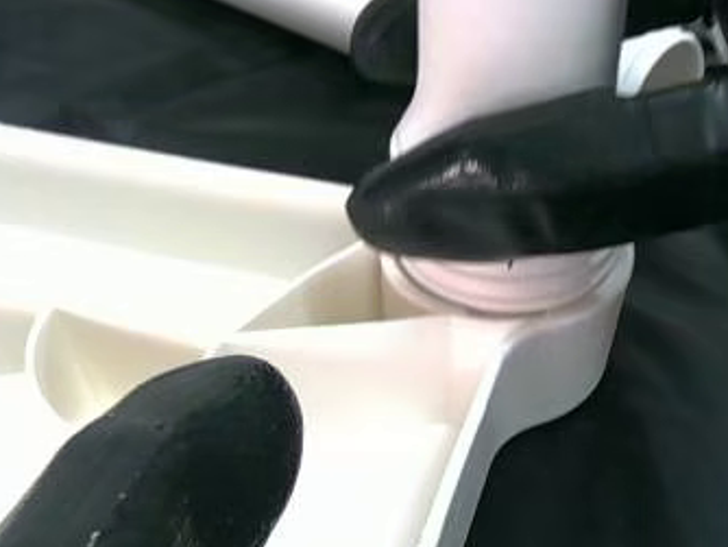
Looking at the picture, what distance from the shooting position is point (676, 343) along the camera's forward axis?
221 millimetres

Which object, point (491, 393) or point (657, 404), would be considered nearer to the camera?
point (491, 393)

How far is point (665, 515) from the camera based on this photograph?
0.606 feet

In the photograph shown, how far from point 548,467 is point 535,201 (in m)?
0.077

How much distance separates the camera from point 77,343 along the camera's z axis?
0.183m

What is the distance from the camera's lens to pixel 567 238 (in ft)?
0.491

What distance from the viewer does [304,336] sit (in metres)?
0.171

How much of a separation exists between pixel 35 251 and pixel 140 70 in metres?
0.124

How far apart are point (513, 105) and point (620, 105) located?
0.072ft

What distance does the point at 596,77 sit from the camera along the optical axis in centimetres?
16.0

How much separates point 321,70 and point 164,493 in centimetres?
27.2

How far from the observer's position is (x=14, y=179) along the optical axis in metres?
0.237

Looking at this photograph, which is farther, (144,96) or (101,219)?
(144,96)

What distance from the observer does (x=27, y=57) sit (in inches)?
13.71

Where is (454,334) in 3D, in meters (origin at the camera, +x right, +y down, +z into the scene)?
(0.018, 0.012, 0.176)

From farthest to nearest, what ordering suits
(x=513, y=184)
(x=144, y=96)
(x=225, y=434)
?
(x=144, y=96)
(x=513, y=184)
(x=225, y=434)

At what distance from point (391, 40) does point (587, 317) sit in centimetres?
9.7

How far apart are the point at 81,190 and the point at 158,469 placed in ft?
0.560

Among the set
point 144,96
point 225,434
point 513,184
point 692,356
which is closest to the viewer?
point 225,434

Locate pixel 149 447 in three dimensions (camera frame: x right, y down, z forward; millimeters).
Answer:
(-17, 14, 74)

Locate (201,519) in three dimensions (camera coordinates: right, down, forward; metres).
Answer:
(-0.013, 0.021, 0.076)

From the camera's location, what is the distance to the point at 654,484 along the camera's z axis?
0.191 m

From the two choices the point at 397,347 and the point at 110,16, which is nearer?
the point at 397,347
